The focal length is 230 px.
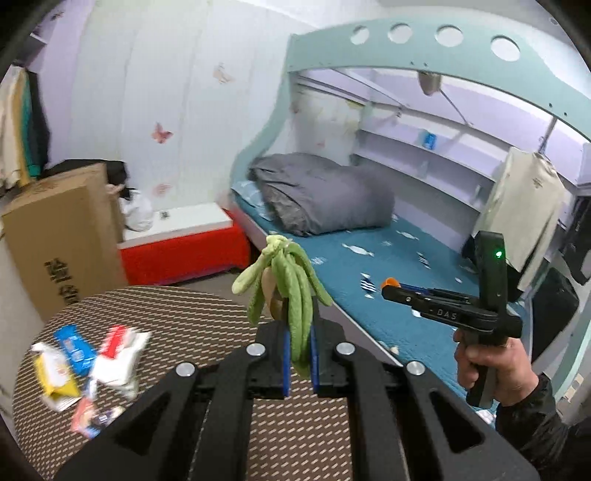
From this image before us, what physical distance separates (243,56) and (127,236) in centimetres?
127.6

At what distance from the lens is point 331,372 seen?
69 mm

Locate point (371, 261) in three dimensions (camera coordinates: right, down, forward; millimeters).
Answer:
(380, 75, 1119)

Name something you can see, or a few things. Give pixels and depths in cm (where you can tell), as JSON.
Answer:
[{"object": "round brown woven table", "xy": [207, 318], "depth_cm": 34.0}, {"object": "green plush palm-tree toy", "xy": [286, 292]}]

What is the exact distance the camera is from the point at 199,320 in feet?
1.099

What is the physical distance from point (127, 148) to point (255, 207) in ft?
2.964

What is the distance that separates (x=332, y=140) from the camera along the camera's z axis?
1772mm

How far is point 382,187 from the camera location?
142.1 centimetres

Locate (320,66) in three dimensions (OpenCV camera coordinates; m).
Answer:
(0.133, -1.017, 0.979)

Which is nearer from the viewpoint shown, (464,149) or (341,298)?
(341,298)

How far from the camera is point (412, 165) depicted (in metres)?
1.545

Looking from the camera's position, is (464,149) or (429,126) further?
(429,126)

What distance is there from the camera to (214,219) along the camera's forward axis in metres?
1.274

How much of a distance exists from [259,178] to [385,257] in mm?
899

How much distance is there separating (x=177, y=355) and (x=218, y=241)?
105.6cm

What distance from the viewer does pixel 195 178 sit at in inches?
52.38

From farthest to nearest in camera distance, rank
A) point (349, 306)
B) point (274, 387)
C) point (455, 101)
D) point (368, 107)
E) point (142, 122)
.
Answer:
1. point (368, 107)
2. point (455, 101)
3. point (142, 122)
4. point (349, 306)
5. point (274, 387)

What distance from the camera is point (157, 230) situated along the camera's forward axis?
1069mm
